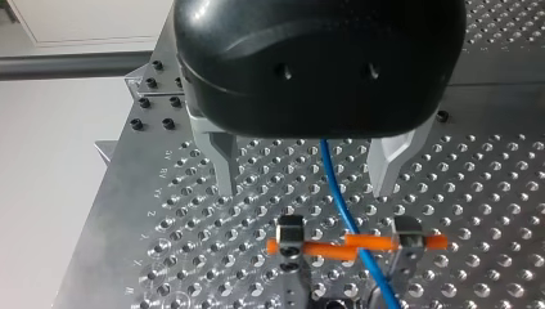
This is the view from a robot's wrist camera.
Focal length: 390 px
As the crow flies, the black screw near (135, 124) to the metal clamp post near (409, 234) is 31.7 centimetres.
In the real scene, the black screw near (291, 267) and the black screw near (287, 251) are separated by 0.7 centimetres, point to point.
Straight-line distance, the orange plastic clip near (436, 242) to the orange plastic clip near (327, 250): 2.3 centimetres.
